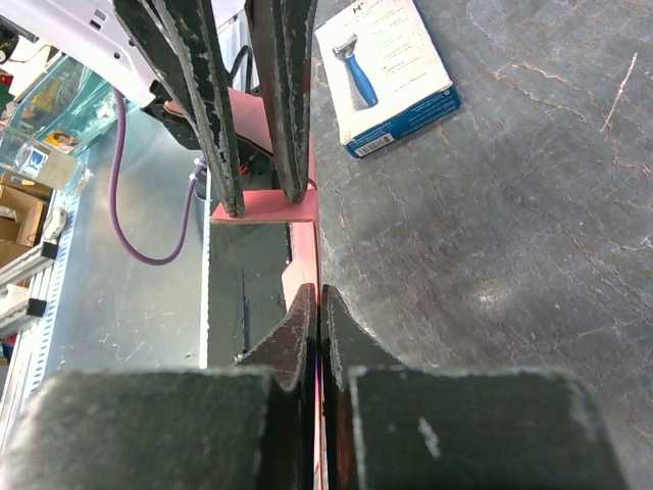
Which is nearer to us in this shot, pixel (62, 81) or pixel (328, 328)? Answer: Pixel (328, 328).
Tell me the distance from the viewpoint to pixel (419, 288). Answer: Approx. 33.2 centimeters.
Tell me the distance from the viewpoint to pixel (546, 124). Answer: Approx. 32.2 centimeters.
What distance is pixel (543, 25) from the camera at? Answer: Approx. 35.5 centimeters.
What is the distance between the camera and pixel (332, 125)? Answer: Approx. 45.5 centimeters.
What's the camera's distance to pixel (38, 110)? Answer: Approx. 103.6 centimeters.
Using depth, how far is pixel (419, 288) from pixel (546, 124)? Answer: Approx. 16.9 centimeters.
